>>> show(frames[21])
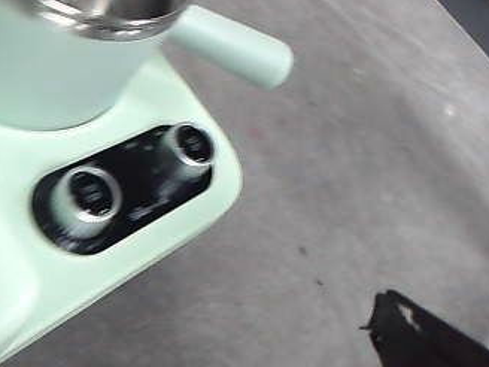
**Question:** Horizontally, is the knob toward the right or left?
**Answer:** left

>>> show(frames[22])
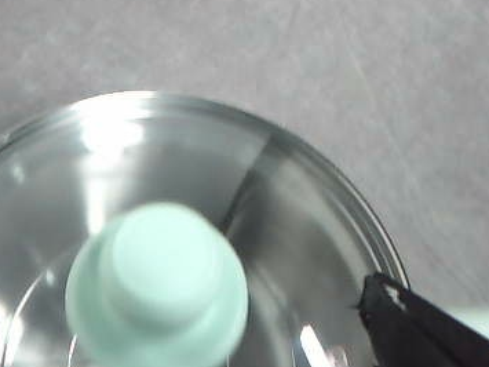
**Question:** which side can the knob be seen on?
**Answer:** left

